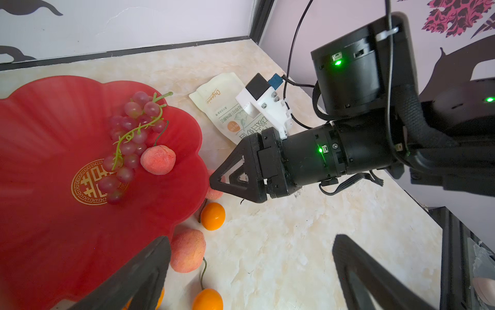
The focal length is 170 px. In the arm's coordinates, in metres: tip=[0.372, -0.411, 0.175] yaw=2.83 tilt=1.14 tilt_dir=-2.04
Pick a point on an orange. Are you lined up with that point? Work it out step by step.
Orange: at (213, 216)
Spot straight below the gripper: (206, 270)
Offset right in the image ≈ -0.003 m
Offset up in the image ≈ 0.053 m
Image right, in the arm's axes = (cos(yaw), sin(yaw)) = (cos(2.83), sin(2.83)) = (-0.952, 0.307)
Image up, in the arm's axes = (-sin(yaw), cos(yaw)) = (-0.307, -0.952)
Move = offset right × image right + offset up × image up = -0.003 × (-0.952, 0.307) + 0.053 × (-0.307, -0.952) = (-0.013, -0.051) m
Target = tip + move = (0.372, -0.411) + (-0.013, -0.051) = (0.359, -0.462) m
Distance to move = √((-0.013)² + (-0.051)²) = 0.053 m
Lined up (within 0.02 m)? 0.053 ≥ 0.02, so no
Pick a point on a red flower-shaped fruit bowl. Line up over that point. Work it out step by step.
Red flower-shaped fruit bowl: at (53, 128)
Spot straight below the gripper: (206, 270)
Offset right in the image ≈ -0.216 m
Offset up in the image ≈ 0.136 m
Image right, in the arm's axes = (cos(yaw), sin(yaw)) = (cos(2.83), sin(2.83)) = (-0.952, 0.307)
Image up, in the arm's axes = (-sin(yaw), cos(yaw)) = (-0.307, -0.952)
Move = offset right × image right + offset up × image up = -0.216 × (-0.952, 0.307) + 0.136 × (-0.307, -0.952) = (0.164, -0.196) m
Target = tip + move = (0.372, -0.411) + (0.164, -0.196) = (0.536, -0.607) m
Distance to move = √(0.164² + (-0.196)²) = 0.256 m
Lined up already (within 0.02 m)? 0.256 ≥ 0.02, so no
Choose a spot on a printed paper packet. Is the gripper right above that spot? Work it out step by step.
Printed paper packet: at (227, 107)
Spot straight below the gripper: (206, 270)
Offset right in the image ≈ 0.003 m
Offset up in the image ≈ 0.256 m
Image right, in the arm's axes = (cos(yaw), sin(yaw)) = (cos(2.83), sin(2.83)) = (-0.952, 0.307)
Image up, in the arm's axes = (-sin(yaw), cos(yaw)) = (-0.307, -0.952)
Move = offset right × image right + offset up × image up = 0.003 × (-0.952, 0.307) + 0.256 × (-0.307, -0.952) = (-0.081, -0.243) m
Target = tip + move = (0.372, -0.411) + (-0.081, -0.243) = (0.291, -0.654) m
Distance to move = √((-0.081)² + (-0.243)²) = 0.256 m
Lined up (within 0.02 m)? 0.256 ≥ 0.02, so no
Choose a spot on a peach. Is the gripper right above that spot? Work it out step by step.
Peach: at (158, 159)
Spot straight below the gripper: (206, 270)
Offset right in the image ≈ -0.082 m
Offset up in the image ≈ 0.104 m
Image right, in the arm's axes = (cos(yaw), sin(yaw)) = (cos(2.83), sin(2.83)) = (-0.952, 0.307)
Image up, in the arm's axes = (-sin(yaw), cos(yaw)) = (-0.307, -0.952)
Move = offset right × image right + offset up × image up = -0.082 × (-0.952, 0.307) + 0.104 × (-0.307, -0.952) = (0.046, -0.124) m
Target = tip + move = (0.372, -0.411) + (0.046, -0.124) = (0.418, -0.535) m
Distance to move = √(0.046² + (-0.124)²) = 0.132 m
Lined up (within 0.02 m)? 0.132 ≥ 0.02, so no
